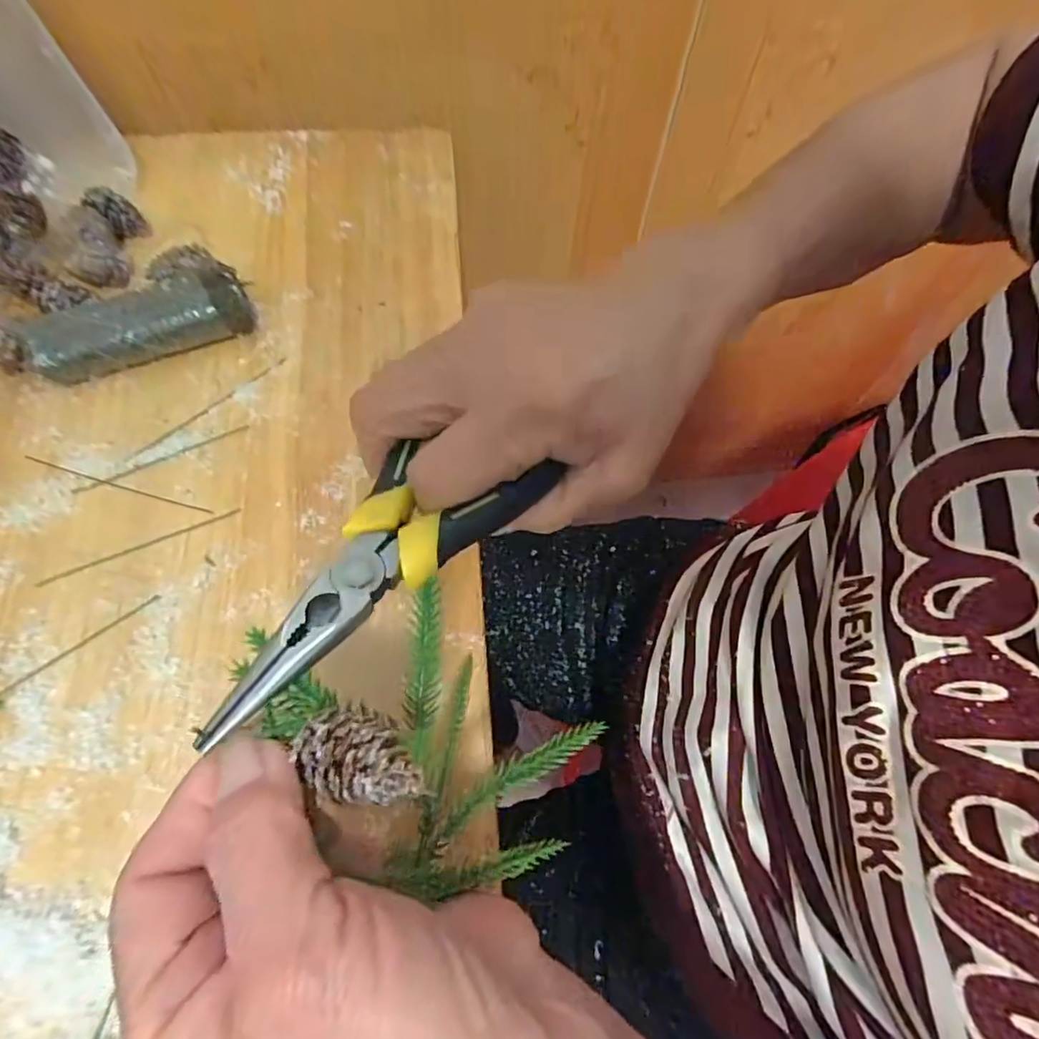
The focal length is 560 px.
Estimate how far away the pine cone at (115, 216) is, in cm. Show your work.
Endpoints: (91, 187), (142, 237)
True size ≈ 4.2 cm
Size in the image = sqrt((142 - 91)^2 + (237 - 187)^2) = 71 px
Distance from the camera = focal length * true size / size in the image = 560 * 4.2 / 71 = 33.1 cm
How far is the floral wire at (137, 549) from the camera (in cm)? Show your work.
Endpoints: (35, 585), (241, 510)
True size ≈ 10.3 cm
Size in the image = sqrt((241 - 35)^2 + (585 - 510)^2) = 219 px
Distance from the camera = focal length * true size / size in the image = 560 * 10.3 / 219 = 26.3 cm
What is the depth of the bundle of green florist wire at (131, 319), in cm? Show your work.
Endpoints: (20, 366), (249, 299)
True size ≈ 12.8 cm
Size in the image = sqrt((249 - 20)^2 + (366 - 299)^2) = 239 px
Distance from the camera = focal length * true size / size in the image = 560 * 12.8 / 239 = 30.0 cm
